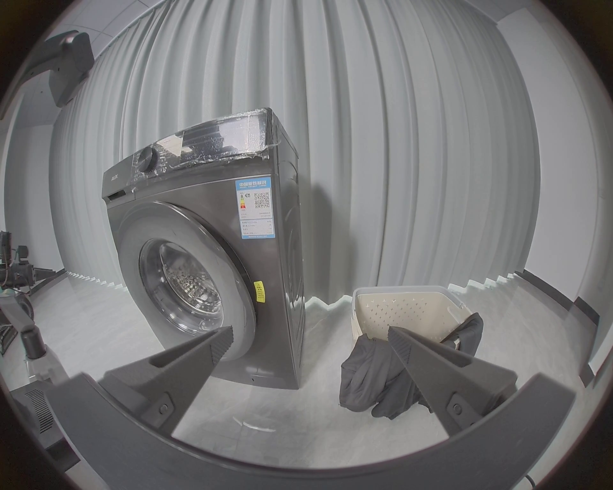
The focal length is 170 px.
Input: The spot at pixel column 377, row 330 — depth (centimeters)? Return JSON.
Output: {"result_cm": 60.9}
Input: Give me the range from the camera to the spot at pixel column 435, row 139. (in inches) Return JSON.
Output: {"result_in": 26.2}
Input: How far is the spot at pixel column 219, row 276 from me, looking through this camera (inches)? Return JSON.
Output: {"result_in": 12.0}
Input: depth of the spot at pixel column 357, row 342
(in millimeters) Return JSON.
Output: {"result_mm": 366}
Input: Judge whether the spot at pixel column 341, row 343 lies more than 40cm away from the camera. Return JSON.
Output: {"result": true}
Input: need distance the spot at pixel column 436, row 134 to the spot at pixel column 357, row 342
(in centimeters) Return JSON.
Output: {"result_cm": 106.6}
